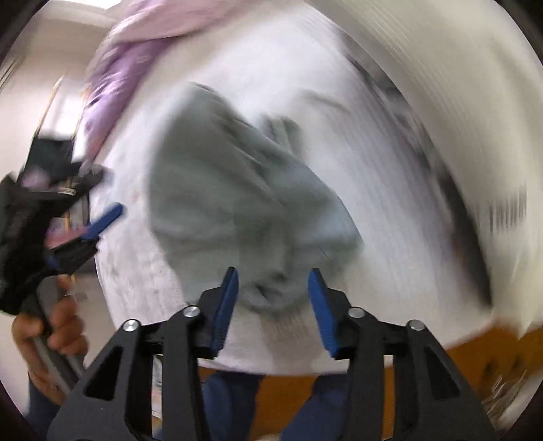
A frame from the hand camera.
[request] What distance separates the surface at (129, 298) from the surface at (334, 52), in centimeters? Number only.
[reply] 87.7
[request] I'm wondering how far the surface at (206, 354) is from the surface at (269, 156). [centimeters] Number only.
[reply] 20.5
[request] Which of these two is further from the camera: the surface at (334, 52), the surface at (206, 354)?
[reply] surface at (334, 52)
[request] Report the depth value at the surface at (393, 286). [centimeters] Number only.
[reply] 21.5
[request] Out of the surface at (269, 156) and the surface at (129, 298), which one is the farther away?
[reply] surface at (129, 298)
